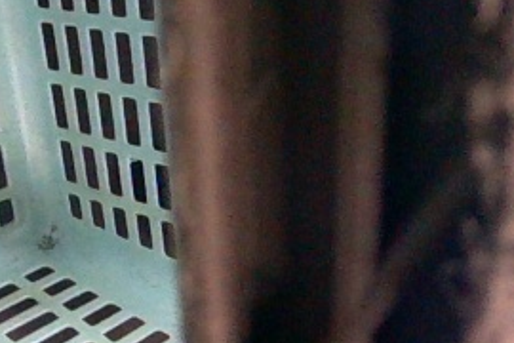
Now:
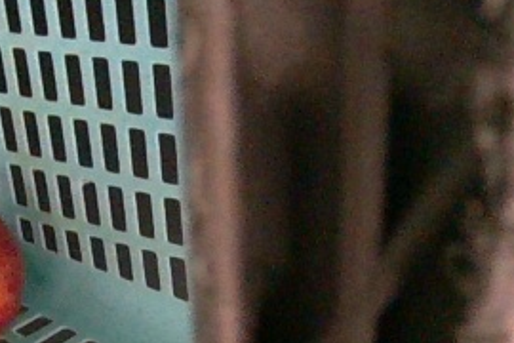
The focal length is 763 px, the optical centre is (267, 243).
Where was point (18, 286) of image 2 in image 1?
moved
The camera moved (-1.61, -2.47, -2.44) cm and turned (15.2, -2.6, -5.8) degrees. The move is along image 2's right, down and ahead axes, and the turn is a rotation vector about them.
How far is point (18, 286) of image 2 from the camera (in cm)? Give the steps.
Match in image 1: it moved, so can't triangulate
Depth by eye: about 30.6 cm
